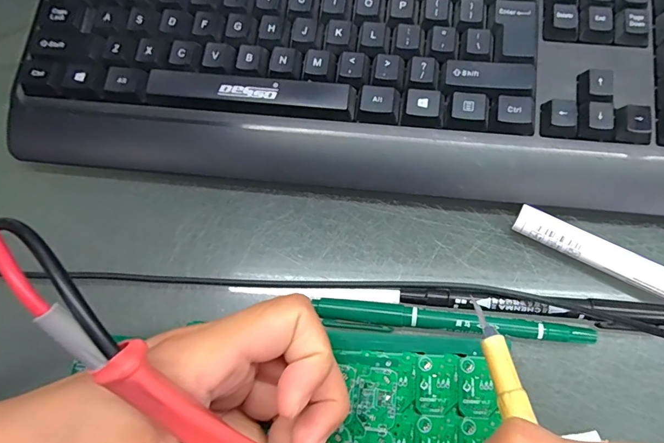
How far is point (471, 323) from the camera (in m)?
0.211
